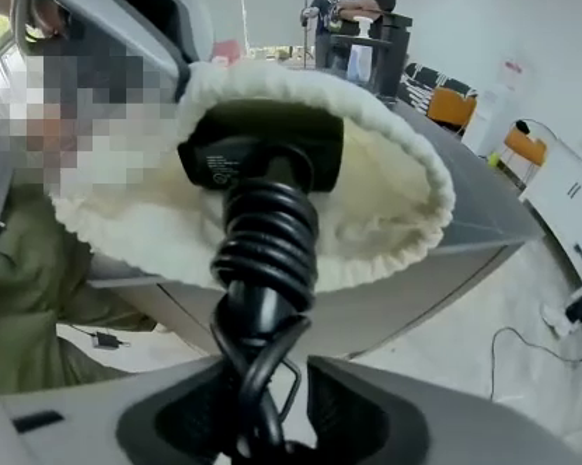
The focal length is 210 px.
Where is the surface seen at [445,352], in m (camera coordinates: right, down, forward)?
(0.702, 0.514, 0.742)

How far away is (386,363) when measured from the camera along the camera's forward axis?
0.72 m

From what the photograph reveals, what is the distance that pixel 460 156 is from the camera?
0.27 metres

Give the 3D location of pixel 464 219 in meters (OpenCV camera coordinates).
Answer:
(0.171, -0.017, 0.178)

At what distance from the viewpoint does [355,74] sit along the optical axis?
48.4 centimetres

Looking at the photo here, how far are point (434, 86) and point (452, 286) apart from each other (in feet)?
12.32

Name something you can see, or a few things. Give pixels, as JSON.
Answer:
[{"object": "black coiled cord", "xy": [264, 247]}, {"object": "hair dryer", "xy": [261, 150]}]

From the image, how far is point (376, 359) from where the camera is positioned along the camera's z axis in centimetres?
73.6

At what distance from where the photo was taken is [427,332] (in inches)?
31.72

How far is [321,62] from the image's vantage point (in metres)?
2.83

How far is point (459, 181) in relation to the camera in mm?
222

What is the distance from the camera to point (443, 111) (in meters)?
2.19

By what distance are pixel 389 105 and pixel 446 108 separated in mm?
2800
